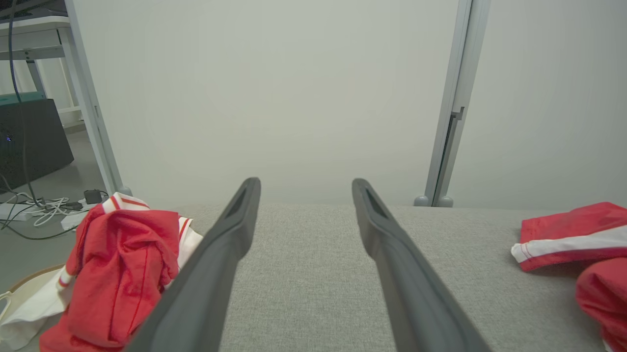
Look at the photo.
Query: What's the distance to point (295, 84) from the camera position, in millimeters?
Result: 611
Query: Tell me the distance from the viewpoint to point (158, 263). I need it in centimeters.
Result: 22.2
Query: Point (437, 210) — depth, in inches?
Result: 16.7
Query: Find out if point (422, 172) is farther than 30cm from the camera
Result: Yes
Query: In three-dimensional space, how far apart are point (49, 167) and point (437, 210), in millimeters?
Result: 2055
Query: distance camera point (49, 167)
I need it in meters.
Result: 1.374
